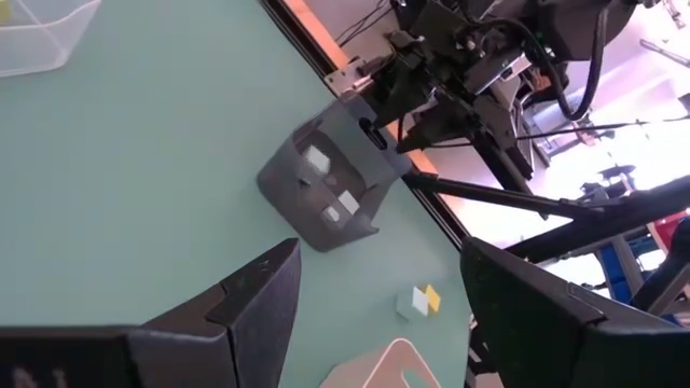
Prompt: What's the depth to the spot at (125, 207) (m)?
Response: The camera is 0.279 metres from the spot at (125, 207).

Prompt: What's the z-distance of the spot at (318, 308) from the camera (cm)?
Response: It's roughly 36.5 centimetres from the lens.

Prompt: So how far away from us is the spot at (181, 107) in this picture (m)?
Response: Roughly 0.363 metres.

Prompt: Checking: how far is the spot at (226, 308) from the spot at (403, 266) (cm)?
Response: Around 45.3 centimetres.

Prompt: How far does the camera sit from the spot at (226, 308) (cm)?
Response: I'd estimate 6.4 centimetres.

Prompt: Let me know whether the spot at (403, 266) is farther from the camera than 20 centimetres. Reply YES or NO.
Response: YES

